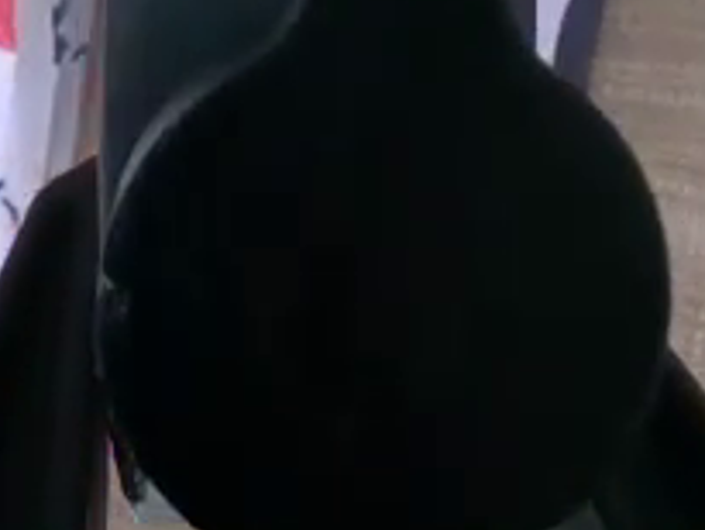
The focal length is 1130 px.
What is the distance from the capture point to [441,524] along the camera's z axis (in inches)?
3.05

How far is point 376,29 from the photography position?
0.071m

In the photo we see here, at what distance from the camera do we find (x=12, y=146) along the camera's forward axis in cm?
23.4

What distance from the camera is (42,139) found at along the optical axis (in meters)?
0.247

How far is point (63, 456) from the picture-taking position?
0.283 feet

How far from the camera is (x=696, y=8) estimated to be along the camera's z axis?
25.0cm

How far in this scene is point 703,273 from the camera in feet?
0.823
